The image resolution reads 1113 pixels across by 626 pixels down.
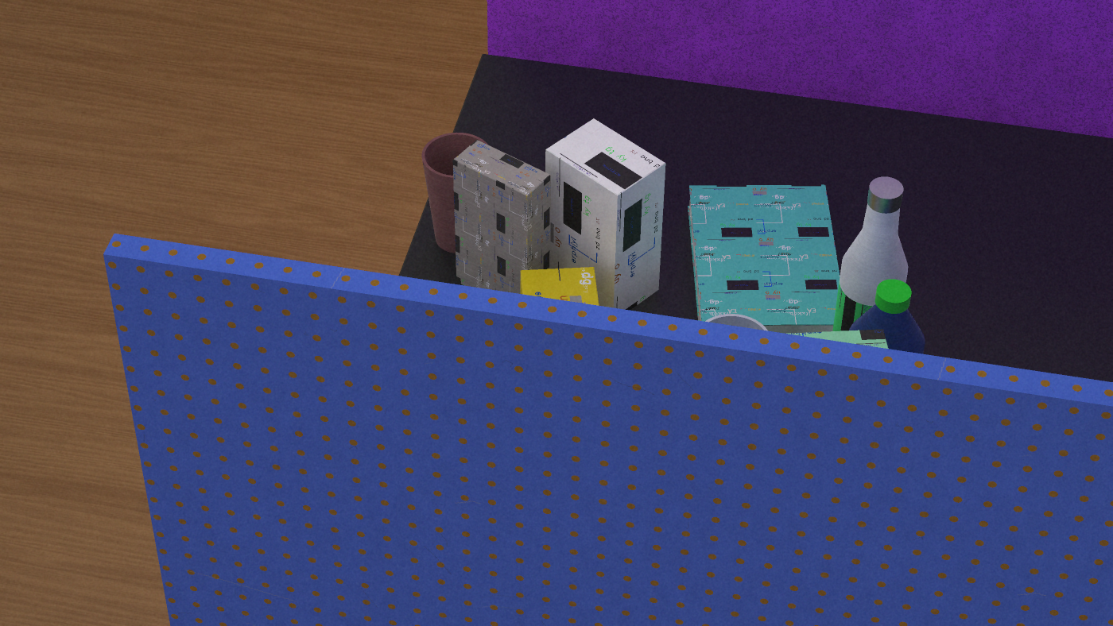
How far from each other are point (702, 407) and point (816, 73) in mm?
1169

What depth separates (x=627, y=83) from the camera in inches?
95.99

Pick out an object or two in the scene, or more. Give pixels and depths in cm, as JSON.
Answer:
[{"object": "book", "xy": [765, 255], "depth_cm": 219.8}]

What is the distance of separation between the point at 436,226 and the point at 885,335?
50.9cm

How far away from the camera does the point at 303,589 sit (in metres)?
1.594

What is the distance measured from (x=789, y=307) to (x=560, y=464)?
742 mm

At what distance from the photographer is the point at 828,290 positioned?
7.096ft

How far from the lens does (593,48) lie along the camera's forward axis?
99.49 inches

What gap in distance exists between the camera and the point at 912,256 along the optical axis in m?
2.241

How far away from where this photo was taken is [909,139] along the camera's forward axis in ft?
7.786

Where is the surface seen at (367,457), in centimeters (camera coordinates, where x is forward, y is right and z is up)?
(148.0, -12.5, -9.6)

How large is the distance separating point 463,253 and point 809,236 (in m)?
0.345

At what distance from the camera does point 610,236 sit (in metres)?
2.095

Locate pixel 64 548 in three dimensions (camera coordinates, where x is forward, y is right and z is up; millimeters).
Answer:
(3115, -686, -329)

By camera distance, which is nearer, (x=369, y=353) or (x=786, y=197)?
(x=369, y=353)

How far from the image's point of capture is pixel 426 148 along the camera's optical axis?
7.173 feet

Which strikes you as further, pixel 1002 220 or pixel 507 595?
pixel 1002 220

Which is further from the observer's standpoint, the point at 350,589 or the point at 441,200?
the point at 441,200
